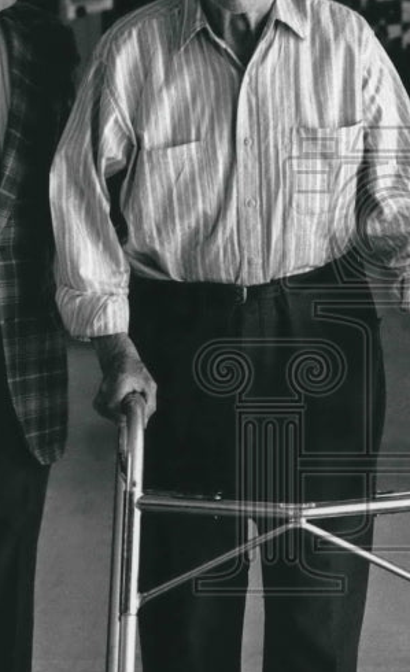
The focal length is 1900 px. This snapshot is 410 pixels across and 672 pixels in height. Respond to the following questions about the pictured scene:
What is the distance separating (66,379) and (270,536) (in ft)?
1.45

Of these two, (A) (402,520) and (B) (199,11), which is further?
(A) (402,520)

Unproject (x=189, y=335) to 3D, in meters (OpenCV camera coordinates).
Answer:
(-0.02, 0.00, 2.63)

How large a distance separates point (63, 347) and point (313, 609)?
0.53m

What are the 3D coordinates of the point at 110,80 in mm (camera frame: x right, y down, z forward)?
(-128, -346, 2577)

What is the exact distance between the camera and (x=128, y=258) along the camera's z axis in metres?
2.66

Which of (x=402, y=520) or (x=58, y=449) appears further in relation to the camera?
(x=402, y=520)

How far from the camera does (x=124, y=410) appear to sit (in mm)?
2510

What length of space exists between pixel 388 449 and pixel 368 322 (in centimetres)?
294

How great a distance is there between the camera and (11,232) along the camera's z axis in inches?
105

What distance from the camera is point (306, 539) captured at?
8.85 feet

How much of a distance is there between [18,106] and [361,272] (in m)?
0.60

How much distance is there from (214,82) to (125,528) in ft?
2.01

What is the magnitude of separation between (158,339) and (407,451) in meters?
3.04

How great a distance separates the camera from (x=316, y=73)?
259cm

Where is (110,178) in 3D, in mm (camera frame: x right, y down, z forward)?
(-134, -223, 2698)

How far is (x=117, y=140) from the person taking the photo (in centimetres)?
258

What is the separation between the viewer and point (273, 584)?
271 centimetres

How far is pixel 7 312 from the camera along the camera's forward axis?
268 cm

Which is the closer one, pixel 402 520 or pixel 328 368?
pixel 328 368

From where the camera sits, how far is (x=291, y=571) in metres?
2.69
